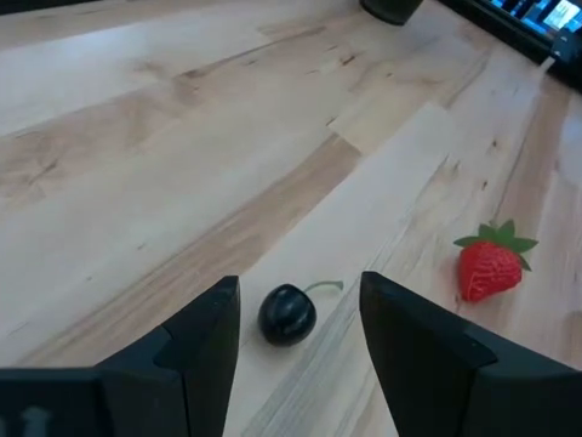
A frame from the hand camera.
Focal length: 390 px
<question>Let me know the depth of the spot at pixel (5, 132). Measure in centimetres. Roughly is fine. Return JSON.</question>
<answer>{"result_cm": 19}</answer>
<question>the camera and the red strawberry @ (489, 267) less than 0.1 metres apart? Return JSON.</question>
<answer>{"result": false}</answer>
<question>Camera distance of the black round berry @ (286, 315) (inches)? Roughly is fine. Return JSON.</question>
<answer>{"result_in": 7}</answer>
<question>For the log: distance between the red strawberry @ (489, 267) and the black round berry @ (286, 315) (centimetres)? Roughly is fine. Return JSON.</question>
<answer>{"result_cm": 13}</answer>
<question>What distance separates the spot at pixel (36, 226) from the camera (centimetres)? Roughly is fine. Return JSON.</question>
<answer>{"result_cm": 16}</answer>
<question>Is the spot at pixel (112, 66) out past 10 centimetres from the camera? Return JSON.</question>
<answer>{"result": true}</answer>
